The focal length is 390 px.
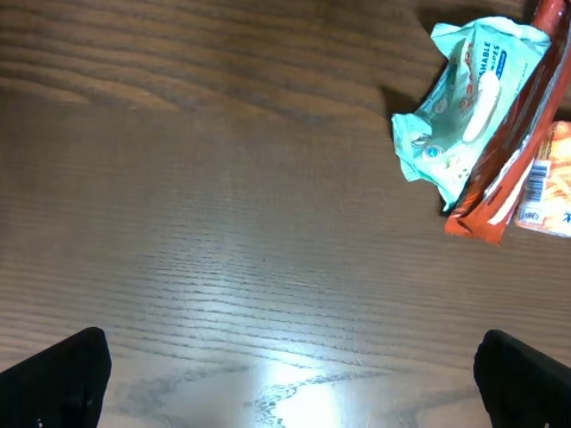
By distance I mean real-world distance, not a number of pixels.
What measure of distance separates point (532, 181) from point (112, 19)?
11.83 inches

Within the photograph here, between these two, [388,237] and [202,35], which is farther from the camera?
[388,237]

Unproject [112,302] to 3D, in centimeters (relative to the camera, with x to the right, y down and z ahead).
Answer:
(-12.5, 6.4, 28.0)

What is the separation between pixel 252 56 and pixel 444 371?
27.3 centimetres

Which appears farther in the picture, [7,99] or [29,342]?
[29,342]

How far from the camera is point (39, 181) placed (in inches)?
10.50

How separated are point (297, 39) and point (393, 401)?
0.908 ft

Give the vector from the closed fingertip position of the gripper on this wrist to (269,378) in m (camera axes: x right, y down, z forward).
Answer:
(-0.012, 0.091, 0.196)

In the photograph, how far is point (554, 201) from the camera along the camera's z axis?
9.95 inches

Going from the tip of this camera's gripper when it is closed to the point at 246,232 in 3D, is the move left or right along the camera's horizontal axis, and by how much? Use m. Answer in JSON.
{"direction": "left", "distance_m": 0.028}

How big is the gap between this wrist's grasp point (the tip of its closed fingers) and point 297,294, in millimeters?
191

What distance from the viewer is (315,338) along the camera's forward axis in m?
0.289

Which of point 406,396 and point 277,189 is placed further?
point 406,396

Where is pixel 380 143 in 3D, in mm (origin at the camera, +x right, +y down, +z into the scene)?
(67, -50, 272)

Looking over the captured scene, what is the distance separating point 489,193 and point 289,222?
0.135 m

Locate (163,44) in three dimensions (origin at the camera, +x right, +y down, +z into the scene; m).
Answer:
(-0.081, -0.113, 0.258)

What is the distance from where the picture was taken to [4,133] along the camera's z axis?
262 millimetres

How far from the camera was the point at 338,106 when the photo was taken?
26.8 centimetres

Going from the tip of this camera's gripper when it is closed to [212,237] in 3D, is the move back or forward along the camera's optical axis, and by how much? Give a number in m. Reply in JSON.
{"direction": "forward", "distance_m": 0.181}

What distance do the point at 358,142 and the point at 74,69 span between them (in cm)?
19.9

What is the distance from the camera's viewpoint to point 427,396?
0.298 metres

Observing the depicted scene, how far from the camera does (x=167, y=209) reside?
27.3cm

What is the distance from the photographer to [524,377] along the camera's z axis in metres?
0.077

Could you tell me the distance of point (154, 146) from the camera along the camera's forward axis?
0.875ft

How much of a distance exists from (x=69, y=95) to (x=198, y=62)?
9.0cm
